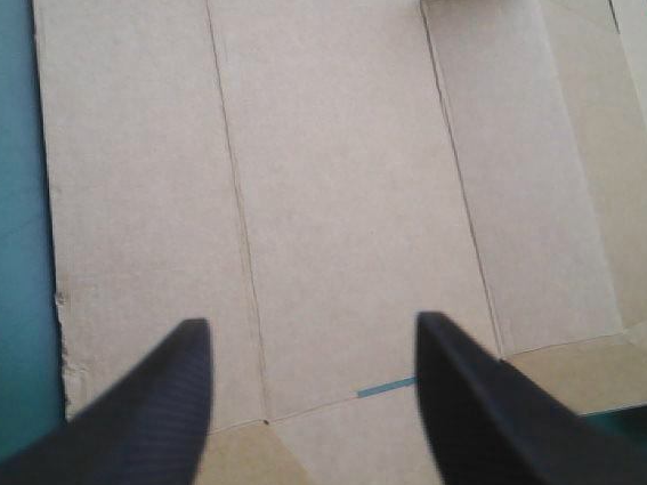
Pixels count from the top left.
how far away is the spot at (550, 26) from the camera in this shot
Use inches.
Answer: Maybe 17.9 inches.
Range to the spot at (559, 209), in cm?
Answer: Maybe 43.1 centimetres.
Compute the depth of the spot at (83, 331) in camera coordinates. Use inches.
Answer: Close to 10.7 inches.
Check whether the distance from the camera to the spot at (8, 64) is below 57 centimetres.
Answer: yes
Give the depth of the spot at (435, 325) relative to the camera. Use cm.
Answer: That's 10.9 centimetres.
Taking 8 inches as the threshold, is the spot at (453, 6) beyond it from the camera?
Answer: yes
